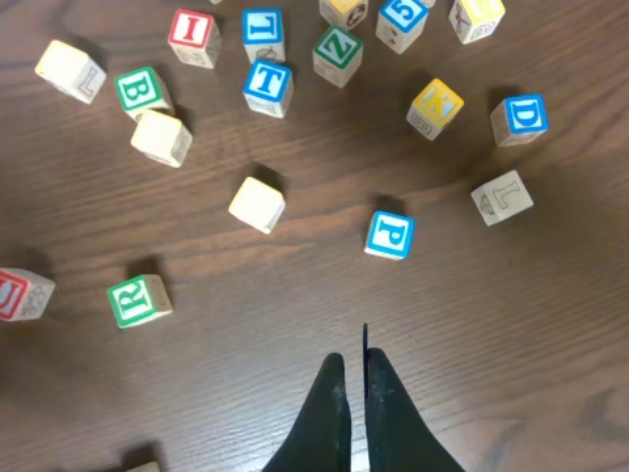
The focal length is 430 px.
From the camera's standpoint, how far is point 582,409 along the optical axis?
0.319 metres

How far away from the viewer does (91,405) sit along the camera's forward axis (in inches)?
13.06

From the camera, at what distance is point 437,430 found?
32.1 cm

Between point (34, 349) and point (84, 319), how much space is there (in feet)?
0.138

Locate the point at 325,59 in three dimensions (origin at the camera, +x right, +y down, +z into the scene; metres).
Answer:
(0.009, -0.139, 0.335)

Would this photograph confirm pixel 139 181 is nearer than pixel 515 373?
No

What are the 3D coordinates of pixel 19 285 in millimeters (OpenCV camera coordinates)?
(-208, 35, 315)

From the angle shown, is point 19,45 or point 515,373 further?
point 19,45

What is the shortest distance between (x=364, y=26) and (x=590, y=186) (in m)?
0.239

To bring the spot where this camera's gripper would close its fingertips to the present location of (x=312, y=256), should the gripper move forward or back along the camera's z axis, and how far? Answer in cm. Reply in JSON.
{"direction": "forward", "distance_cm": 24.8}

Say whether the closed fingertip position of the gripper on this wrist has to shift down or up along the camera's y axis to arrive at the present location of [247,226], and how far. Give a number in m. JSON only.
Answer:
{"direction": "up", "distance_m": 0.042}

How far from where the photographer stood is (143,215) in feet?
1.151

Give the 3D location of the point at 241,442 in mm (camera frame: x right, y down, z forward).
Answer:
(-54, 155, 324)

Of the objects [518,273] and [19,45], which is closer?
[518,273]

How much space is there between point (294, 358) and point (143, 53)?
0.285 m

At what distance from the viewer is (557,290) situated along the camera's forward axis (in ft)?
1.092

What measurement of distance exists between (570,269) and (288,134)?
25.9 centimetres

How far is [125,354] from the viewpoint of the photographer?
0.336 metres

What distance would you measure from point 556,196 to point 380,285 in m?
0.168

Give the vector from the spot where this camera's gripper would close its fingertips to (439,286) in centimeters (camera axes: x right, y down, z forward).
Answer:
(9.4, 0.6, 24.2)

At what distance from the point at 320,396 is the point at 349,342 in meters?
0.266

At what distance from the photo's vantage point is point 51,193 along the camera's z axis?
0.355m

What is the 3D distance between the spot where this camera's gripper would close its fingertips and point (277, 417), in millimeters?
256

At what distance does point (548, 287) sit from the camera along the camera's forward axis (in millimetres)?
333

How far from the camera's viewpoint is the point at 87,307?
342 millimetres
